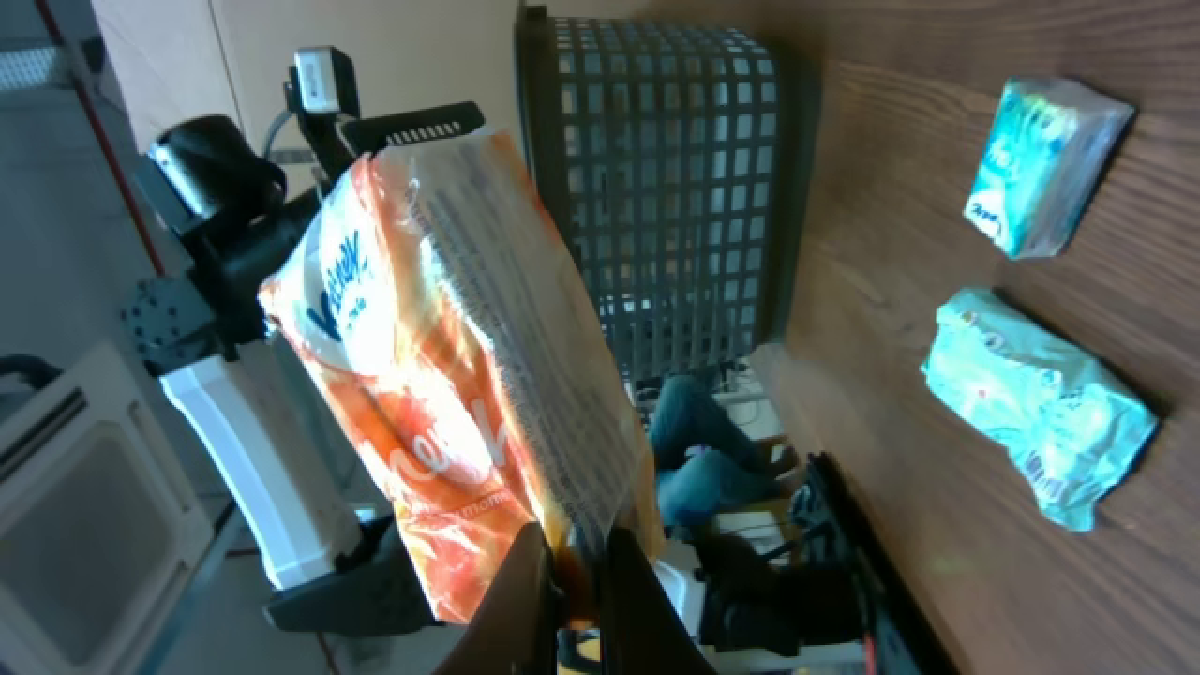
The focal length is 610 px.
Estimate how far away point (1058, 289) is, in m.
0.304
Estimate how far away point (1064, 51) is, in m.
0.290
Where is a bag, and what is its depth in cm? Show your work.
Pixel: (426, 302)
Opposite edges: (355, 163), (588, 612)
Size in the image = sqrt((588 - 355)^2 + (612 - 163)^2) = 506 px
Actual size ≈ 7.8 cm
Distance = focal length * actual size / size in the image = 610 * 7.8 / 506 = 9.4 cm
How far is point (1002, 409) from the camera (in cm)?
31.9
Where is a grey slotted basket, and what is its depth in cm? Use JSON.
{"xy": [668, 109], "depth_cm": 54.2}
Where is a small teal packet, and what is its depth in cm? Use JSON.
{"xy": [1015, 377], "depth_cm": 30.4}
